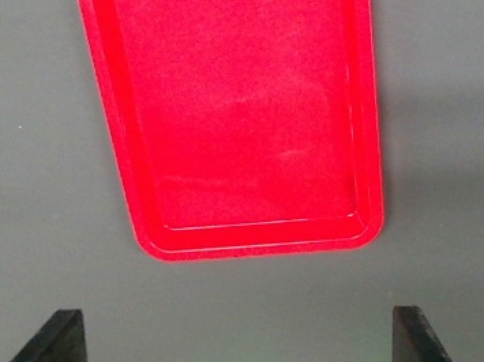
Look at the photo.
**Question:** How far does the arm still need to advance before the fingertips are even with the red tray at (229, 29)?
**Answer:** ~361 mm

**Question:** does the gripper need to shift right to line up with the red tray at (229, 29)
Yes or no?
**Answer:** no

